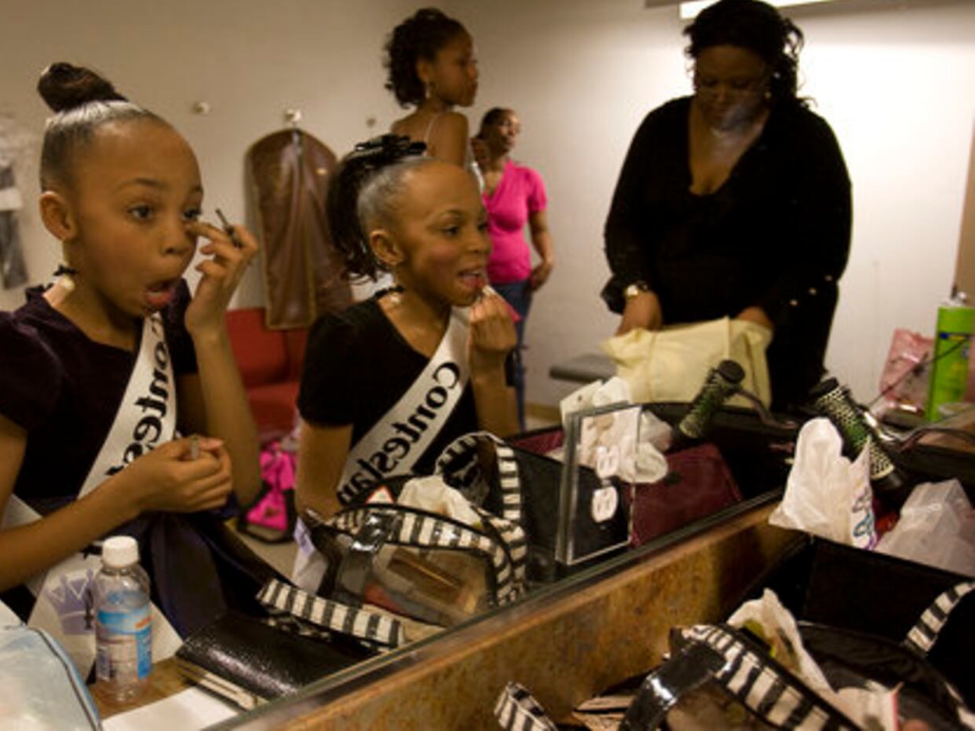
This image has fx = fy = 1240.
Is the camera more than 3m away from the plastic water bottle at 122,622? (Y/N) N
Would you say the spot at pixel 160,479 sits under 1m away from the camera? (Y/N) N
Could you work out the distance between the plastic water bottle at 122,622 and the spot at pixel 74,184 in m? 0.64m
